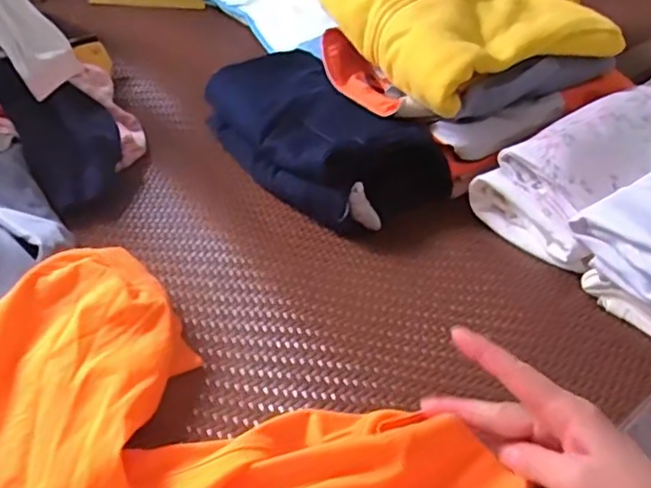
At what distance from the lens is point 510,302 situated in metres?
0.540

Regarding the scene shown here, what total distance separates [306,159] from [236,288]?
0.138 meters

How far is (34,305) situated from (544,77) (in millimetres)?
515

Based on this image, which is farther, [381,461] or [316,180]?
[316,180]

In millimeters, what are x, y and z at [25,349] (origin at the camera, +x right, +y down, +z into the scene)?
(-201, 71, 437)

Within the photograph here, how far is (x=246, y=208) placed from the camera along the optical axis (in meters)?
0.629

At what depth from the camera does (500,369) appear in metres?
0.372

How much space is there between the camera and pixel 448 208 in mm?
651

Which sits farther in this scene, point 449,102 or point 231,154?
point 231,154

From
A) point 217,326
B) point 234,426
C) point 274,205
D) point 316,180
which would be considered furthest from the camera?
point 274,205

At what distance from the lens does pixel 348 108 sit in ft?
2.209

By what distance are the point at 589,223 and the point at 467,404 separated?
21.5 centimetres

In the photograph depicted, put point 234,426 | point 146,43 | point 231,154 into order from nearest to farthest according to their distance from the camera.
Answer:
point 234,426, point 231,154, point 146,43

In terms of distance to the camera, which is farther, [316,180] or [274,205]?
[274,205]

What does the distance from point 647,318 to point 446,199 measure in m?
0.234

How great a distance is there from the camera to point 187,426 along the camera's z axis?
0.436 meters

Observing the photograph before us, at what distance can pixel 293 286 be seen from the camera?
54.2cm

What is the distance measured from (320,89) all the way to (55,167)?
284 mm

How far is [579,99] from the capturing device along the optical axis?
666 millimetres

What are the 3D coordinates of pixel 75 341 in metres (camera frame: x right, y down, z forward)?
(-0.167, 0.066, 0.432)

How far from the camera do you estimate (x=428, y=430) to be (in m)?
0.386

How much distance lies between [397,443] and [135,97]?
581 mm

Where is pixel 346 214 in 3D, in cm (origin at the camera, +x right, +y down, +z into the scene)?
(2.0, -2.7, 58.7)
